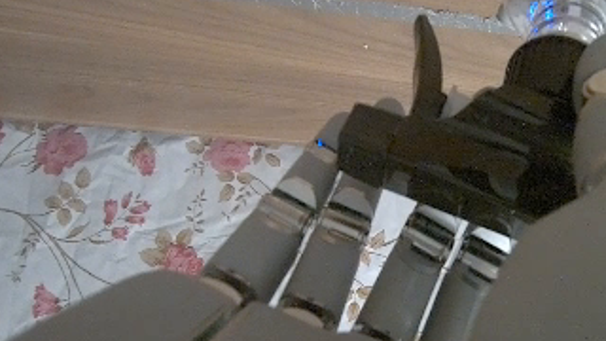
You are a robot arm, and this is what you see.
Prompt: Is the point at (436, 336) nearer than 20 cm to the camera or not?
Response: Yep.

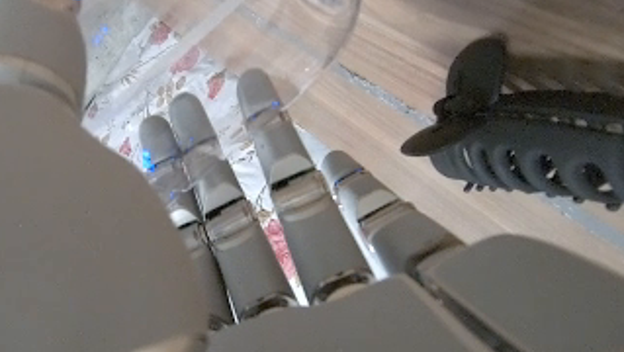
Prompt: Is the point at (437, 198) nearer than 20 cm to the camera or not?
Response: Nope.

